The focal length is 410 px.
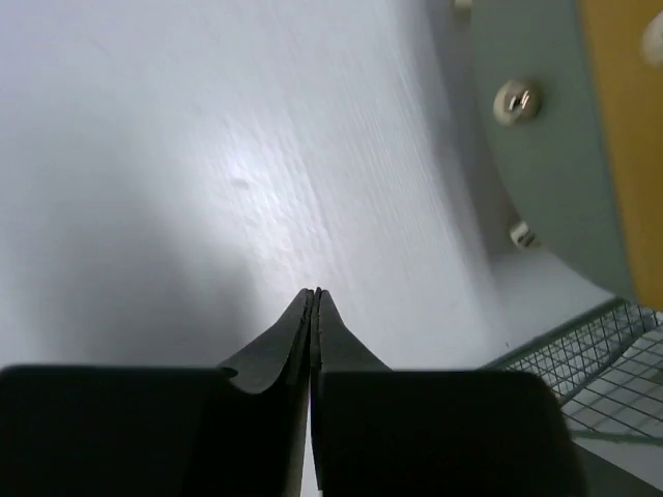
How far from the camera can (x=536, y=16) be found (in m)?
0.181

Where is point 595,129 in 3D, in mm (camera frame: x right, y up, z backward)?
(115, 54, -175)

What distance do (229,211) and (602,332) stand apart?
0.944 feet

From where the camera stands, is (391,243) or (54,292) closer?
(54,292)

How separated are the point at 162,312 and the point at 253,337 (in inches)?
2.03

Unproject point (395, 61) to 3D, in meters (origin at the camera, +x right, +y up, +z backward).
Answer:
(0.040, 0.121, -0.253)

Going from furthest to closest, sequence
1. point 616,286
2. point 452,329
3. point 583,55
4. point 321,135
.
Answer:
point 452,329 → point 321,135 → point 616,286 → point 583,55

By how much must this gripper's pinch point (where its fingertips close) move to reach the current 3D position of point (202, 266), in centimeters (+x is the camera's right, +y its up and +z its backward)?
(-6.5, 1.0, -7.5)

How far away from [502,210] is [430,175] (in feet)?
0.199

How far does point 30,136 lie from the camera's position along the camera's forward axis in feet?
0.651

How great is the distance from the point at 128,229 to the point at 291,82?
12.2 cm

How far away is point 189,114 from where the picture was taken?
21.9 centimetres

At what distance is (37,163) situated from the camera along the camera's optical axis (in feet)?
0.655

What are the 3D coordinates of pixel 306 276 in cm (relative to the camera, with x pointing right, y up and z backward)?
(-1.5, -1.3, -24.2)

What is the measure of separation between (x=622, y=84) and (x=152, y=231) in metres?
0.224

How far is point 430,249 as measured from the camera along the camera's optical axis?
0.265 metres

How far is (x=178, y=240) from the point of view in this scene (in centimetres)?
22.0

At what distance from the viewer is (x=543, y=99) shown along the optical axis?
193mm

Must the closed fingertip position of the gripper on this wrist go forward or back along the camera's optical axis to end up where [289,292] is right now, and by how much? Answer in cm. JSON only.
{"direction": "forward", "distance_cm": 8.9}

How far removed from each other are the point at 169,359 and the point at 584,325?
11.41 inches

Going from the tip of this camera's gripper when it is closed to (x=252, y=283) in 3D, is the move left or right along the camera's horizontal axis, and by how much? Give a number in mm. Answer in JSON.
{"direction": "left", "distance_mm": 39}

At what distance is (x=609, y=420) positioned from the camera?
279 millimetres

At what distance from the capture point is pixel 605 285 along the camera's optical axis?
0.200 metres

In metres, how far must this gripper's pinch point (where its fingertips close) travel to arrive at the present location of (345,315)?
0.103

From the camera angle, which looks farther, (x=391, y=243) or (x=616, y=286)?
(x=391, y=243)

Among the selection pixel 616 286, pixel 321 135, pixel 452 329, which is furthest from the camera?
pixel 452 329

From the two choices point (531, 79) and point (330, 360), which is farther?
point (531, 79)
